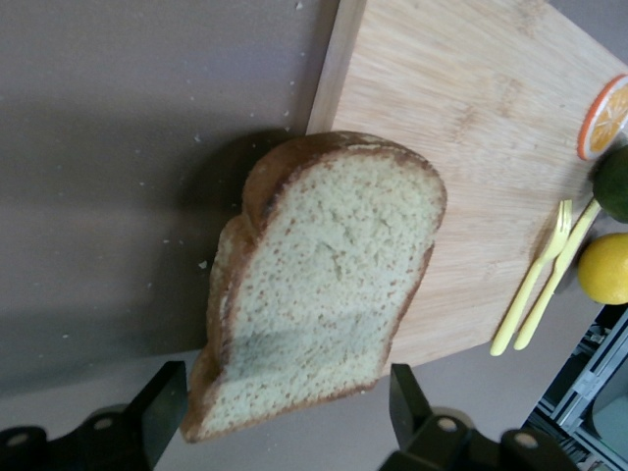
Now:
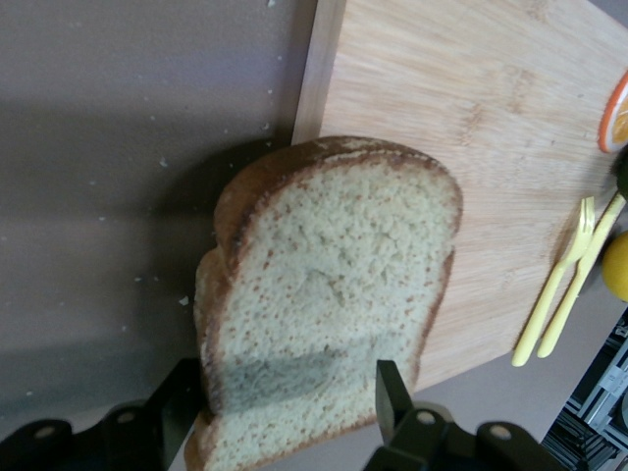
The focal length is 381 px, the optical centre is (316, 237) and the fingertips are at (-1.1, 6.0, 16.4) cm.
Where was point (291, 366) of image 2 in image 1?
[290, 329]
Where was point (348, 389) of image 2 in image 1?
[331, 360]
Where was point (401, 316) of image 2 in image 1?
[384, 297]
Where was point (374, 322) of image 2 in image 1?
[362, 299]
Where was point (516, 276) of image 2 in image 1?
[498, 268]
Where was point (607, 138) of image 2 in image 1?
[585, 147]
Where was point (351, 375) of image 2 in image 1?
[336, 346]
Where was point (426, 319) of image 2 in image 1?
[403, 303]
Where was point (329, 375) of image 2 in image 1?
[318, 343]
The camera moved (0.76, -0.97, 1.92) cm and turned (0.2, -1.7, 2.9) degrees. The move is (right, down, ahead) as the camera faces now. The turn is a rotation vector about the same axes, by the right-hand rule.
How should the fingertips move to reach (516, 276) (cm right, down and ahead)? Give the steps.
Same point in image 1: (498, 268)
Lens distortion: small
With the camera's turn undone = (498, 268) rotated by (-0.2, 1.7, -2.9) degrees = (514, 260)
Disparity in y = 260 - 276 = -16 px
Pixels from centre = 260 - 237 = 23 px
Depth = (focal length * move down - pixels from centre * move ahead) / disparity = (381 * (-0.97) - 23 * 1.92) / (-16) = (-369.57 - 44.16) / (-16) = -413.73 / (-16) = 25.9 cm
Right of the camera = (x - centre x) * depth / focal length = (516 - 316) * 25.9 / 381 = 13.6 cm
Down from the camera = (y - centre y) * depth / focal length = (276 - 237) * 25.9 / 381 = 2.7 cm
From the fingertips = (right, down, depth) - fingertips = (13.6, 2.7, 25.9) - (-1.1, 6.0, 16.4) = (14.7, -3.3, 9.5) cm
If I closed now, would that point be between the fingertips? no
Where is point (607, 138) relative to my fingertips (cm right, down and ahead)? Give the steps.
Same point in image 1: (585, 147)
Lens distortion: small
With the camera's turn undone = (585, 147) rotated by (-0.2, 1.7, -2.9) degrees = (597, 132)
Disparity in x = 597 - 607 = -10 px
Pixels from centre = 597 - 316 = 281 px
Depth = (focal length * move right - pixels from centre * move ahead) / disparity = (381 * 0.76 - 281 * 1.92) / (-10) = (289.56 - 539.52) / (-10) = -249.96 / (-10) = 25.0 cm
Right of the camera ~ 19.4 cm
Down from the camera ~ -6.5 cm
From the fingertips = (right, down, depth) - fingertips = (19.4, -6.5, 25.0) - (-1.1, 6.0, 16.4) = (20.5, -12.5, 8.6) cm
If I closed now, would that point be between the fingertips? no
